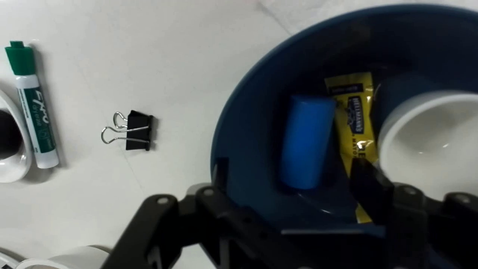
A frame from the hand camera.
### Which is the far one, the green marker or the yellow mayo packet?
The green marker sits farther back.

### From the camera, how far is the small white cup (millimetres)?
The camera is 183 mm from the small white cup.

### Report the point-to-point distance between the yellow mayo packet at pixel x=353, y=112 and the small white cup at pixel x=433, y=146. Report lengths in millimetres.
Looks like 60 mm.

